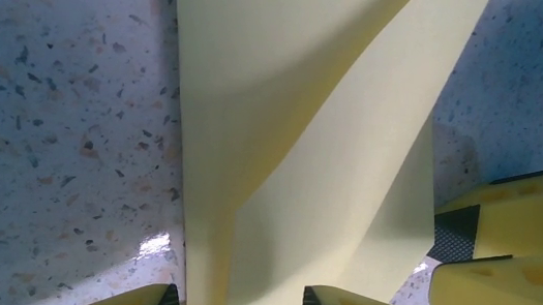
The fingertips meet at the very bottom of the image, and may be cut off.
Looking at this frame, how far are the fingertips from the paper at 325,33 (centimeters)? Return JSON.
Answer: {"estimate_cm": 7.0}
